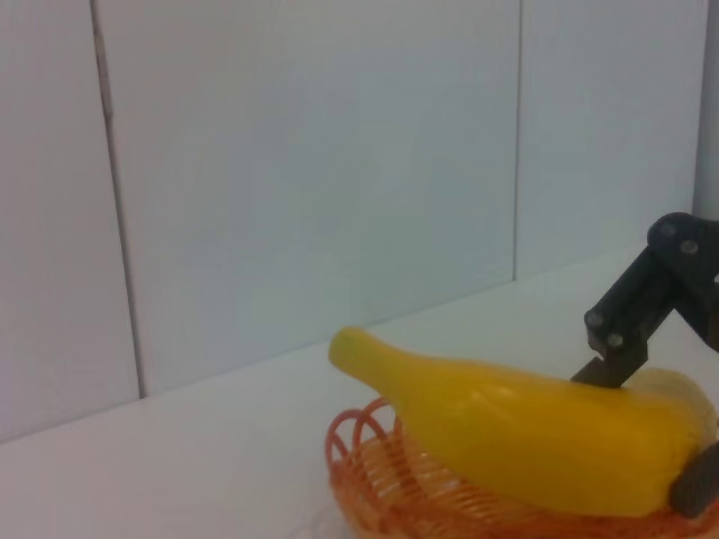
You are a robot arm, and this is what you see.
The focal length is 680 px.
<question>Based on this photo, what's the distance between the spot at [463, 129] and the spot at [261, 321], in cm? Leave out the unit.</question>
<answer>24.3</answer>
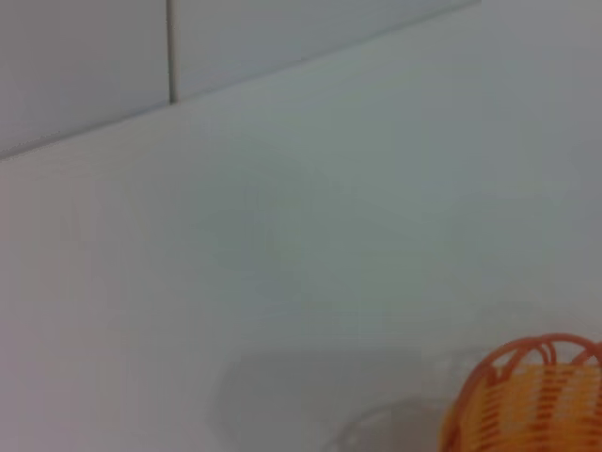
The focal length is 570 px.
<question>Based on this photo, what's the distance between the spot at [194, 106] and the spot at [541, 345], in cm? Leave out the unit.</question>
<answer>25.6</answer>
